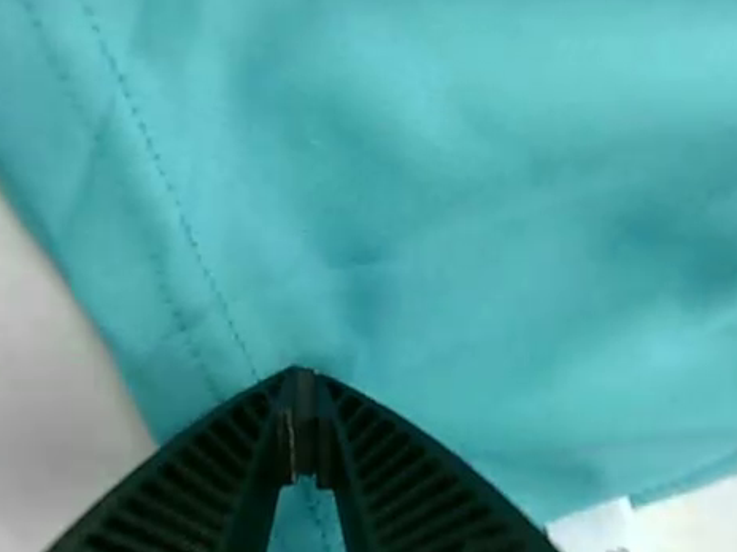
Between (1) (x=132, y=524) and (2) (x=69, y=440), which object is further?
(2) (x=69, y=440)

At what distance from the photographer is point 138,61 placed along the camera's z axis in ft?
0.352

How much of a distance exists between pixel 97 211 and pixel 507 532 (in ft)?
0.253

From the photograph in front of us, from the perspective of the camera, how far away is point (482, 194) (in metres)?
0.114

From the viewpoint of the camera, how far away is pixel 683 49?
10.8cm

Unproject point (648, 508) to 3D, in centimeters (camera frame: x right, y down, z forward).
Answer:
(4.9, 4.1, 12.7)

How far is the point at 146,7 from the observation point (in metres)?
0.105

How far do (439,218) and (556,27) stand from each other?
0.107 ft

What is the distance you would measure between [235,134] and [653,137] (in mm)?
64

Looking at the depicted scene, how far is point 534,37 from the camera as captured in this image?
10.7 centimetres

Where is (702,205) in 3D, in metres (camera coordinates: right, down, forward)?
(0.053, -0.011, 0.116)

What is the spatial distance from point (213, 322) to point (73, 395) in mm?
29

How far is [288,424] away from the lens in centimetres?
11.0

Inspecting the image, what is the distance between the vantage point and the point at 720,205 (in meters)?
0.116

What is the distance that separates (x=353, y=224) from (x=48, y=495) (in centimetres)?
7.5

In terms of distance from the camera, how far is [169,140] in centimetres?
11.0

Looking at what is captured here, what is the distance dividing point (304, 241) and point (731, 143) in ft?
0.221

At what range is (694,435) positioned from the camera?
123 millimetres

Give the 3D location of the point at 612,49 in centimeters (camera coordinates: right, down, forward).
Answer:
(3.6, -3.3, 10.8)

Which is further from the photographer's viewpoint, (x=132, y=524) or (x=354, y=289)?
(x=354, y=289)

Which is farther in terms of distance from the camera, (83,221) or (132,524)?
(83,221)
